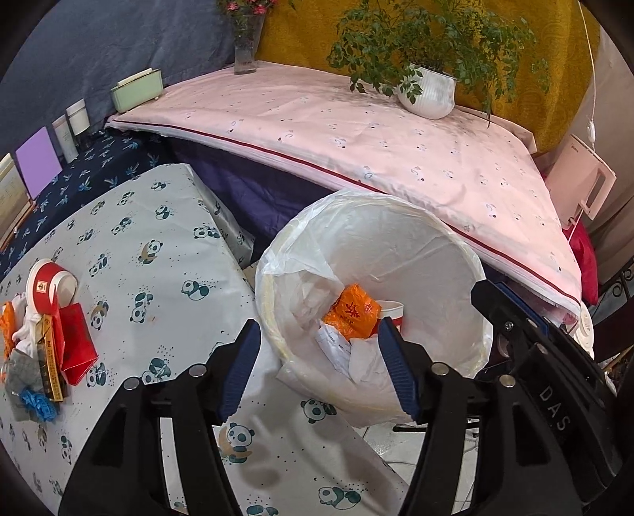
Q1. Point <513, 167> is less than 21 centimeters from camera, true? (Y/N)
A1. N

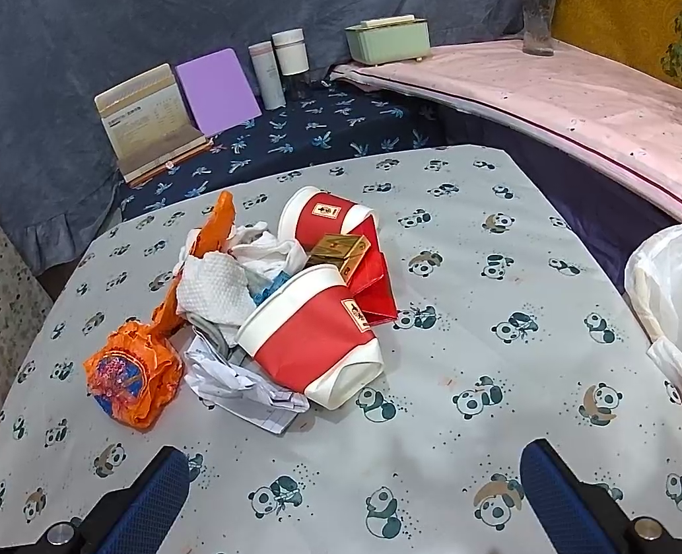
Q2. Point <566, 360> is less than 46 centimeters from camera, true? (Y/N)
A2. Y

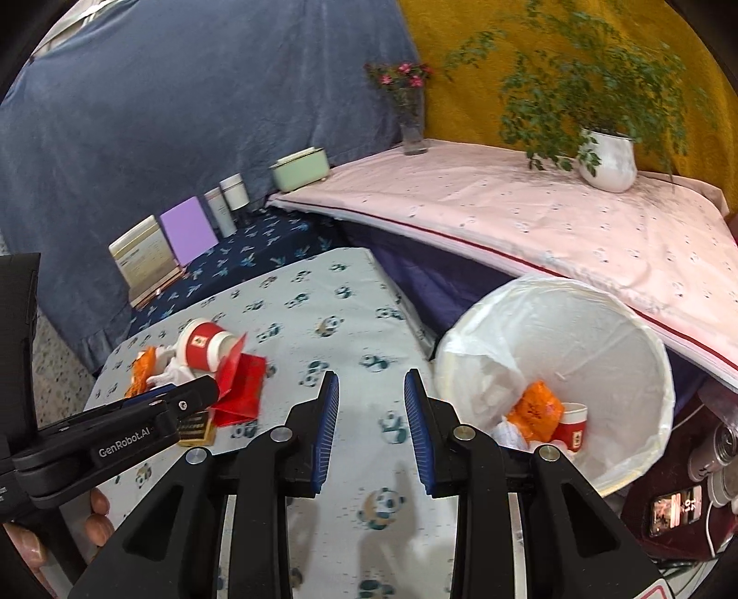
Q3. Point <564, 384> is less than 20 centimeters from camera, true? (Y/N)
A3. N

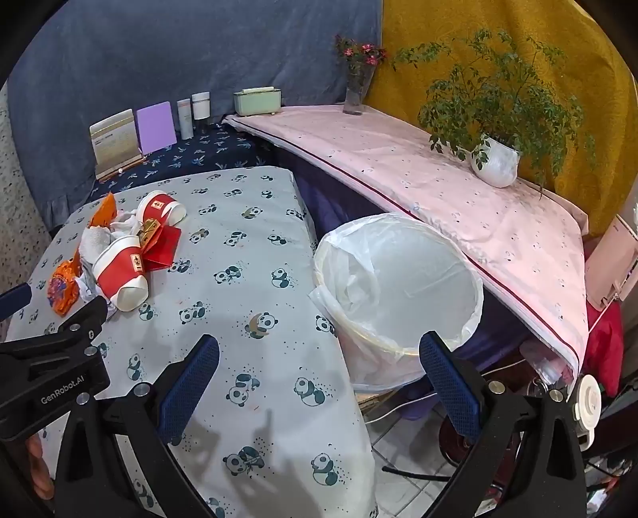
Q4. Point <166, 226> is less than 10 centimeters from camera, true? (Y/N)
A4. N

